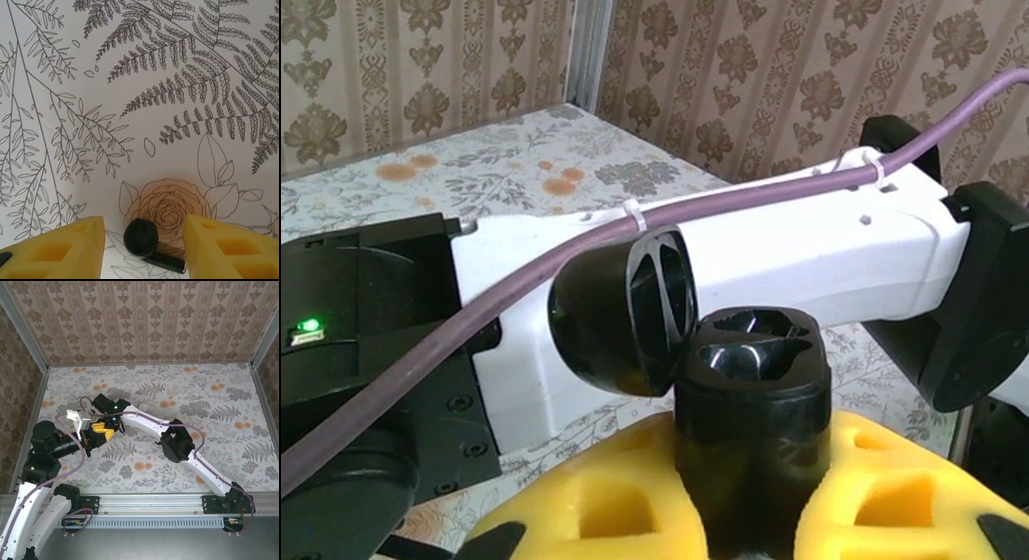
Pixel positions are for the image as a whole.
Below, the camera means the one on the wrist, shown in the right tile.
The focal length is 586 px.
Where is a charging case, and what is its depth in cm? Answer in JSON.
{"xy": [749, 394], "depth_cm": 6.6}
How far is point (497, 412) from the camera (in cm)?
16.8
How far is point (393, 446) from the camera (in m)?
0.15
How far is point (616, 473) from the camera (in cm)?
7.0
